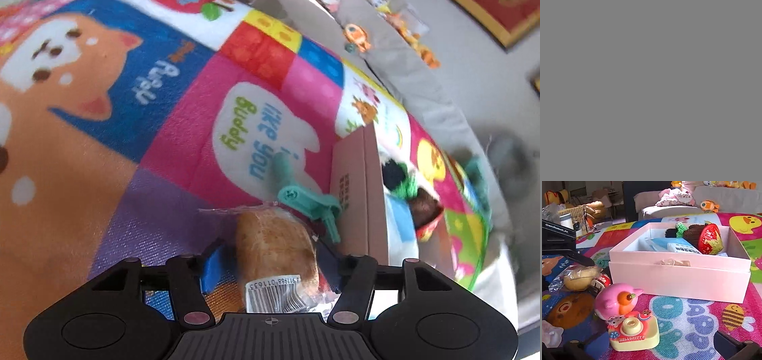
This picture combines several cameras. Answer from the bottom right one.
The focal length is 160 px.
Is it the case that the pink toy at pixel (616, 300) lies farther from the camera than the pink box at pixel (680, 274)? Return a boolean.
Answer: False
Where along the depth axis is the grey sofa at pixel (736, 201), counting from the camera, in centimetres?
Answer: 118.9cm
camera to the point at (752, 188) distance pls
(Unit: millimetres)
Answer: 1127mm
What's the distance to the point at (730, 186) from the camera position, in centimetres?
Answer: 134.3cm
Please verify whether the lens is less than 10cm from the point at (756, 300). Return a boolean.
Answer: False
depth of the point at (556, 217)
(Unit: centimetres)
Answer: 95.5cm
